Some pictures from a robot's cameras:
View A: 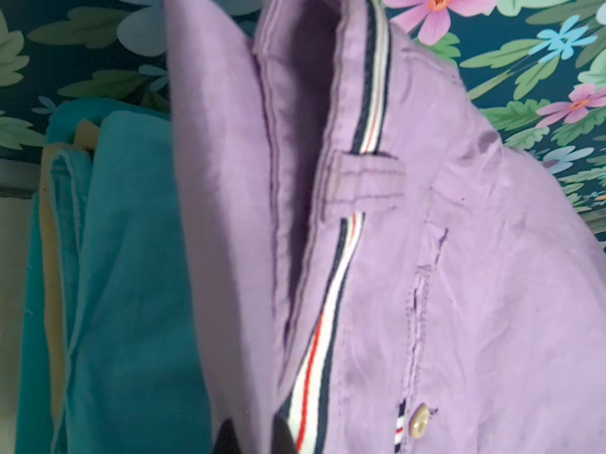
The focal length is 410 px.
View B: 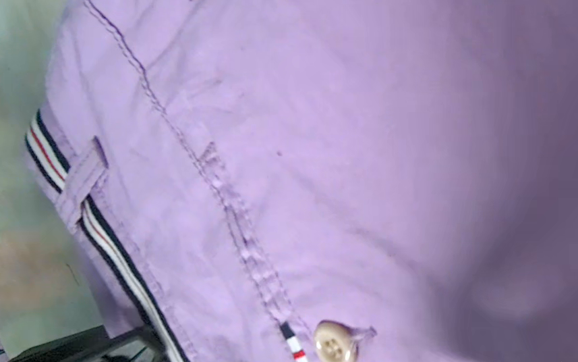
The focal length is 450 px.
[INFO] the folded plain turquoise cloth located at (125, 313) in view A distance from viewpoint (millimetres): 174
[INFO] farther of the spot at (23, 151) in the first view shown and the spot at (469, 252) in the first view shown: spot at (23, 151) in the first view shown
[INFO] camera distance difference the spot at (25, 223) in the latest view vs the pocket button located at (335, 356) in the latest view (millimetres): 272
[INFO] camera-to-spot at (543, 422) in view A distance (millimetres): 243
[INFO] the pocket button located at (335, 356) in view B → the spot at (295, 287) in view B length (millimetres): 24
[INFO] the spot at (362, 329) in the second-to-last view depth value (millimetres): 142
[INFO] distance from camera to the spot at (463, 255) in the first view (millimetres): 217
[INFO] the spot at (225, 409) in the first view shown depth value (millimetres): 84
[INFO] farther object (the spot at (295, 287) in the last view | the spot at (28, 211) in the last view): spot at (28, 211) in the last view
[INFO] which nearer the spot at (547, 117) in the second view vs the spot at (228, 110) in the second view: spot at (547, 117) in the second view
